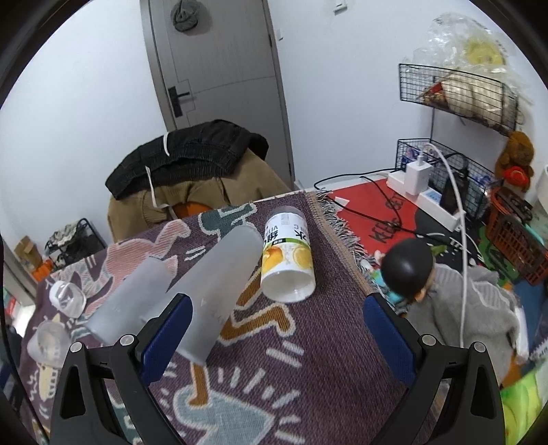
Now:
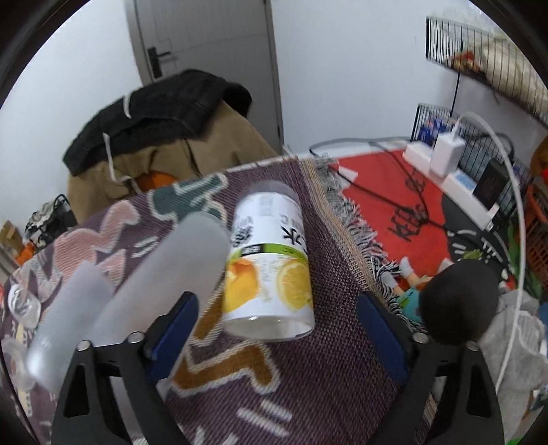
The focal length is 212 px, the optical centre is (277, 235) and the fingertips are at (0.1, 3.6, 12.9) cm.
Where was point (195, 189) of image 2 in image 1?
[233, 213]
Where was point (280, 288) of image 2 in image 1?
[295, 258]
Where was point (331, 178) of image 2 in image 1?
[328, 205]
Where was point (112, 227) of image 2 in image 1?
[166, 239]
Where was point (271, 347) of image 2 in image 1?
[289, 307]
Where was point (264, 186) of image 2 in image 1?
[282, 209]
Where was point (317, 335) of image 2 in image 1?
[319, 299]
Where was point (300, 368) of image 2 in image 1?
[308, 319]
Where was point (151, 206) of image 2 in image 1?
[200, 224]
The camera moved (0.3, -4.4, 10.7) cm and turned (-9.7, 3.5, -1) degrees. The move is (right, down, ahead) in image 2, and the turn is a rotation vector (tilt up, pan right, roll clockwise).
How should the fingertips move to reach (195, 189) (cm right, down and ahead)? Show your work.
In image 1: (233, 213)
Lens distortion: too large to triangulate
Depth ≈ 24.0 cm
Right of the camera ≈ -10.0 cm
Down from the camera ≈ -5.7 cm
From the fingertips = (right, down, depth) - fingertips = (-10.0, -5.7, 24.0) - (0.1, 3.6, 12.9) = (-10.1, -9.3, 11.1) cm
Between the fingers? no
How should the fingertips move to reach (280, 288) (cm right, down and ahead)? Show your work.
In image 1: (295, 258)
Lens distortion: small
With the camera's turn undone = (295, 258) rotated by (9.7, -3.5, 1) degrees = (282, 222)
Shift in y = 222 - 288 = -66 px
Pixels from centre = 222 - 235 = -13 px
Depth = (focal length * move down - pixels from centre * move ahead) / shift = (212 * (-4.4) - (-13) * 10.7) / (-66) = (-932.8 - (-139.1)) / (-66) = -793.7 / (-66) = 12.0 cm
Right of the camera = (x - centre x) * depth / focal length = (280 - 277) * 12.0 / 212 = 0.2 cm
Down from the camera = (y - centre y) * depth / focal length = (288 - 235) * 12.0 / 212 = 3.0 cm
From the fingertips = (right, down, depth) - fingertips = (0.2, 3.0, 12.0) - (0.1, 3.6, 12.9) = (0.1, -0.6, -0.9) cm
Between the fingers? yes
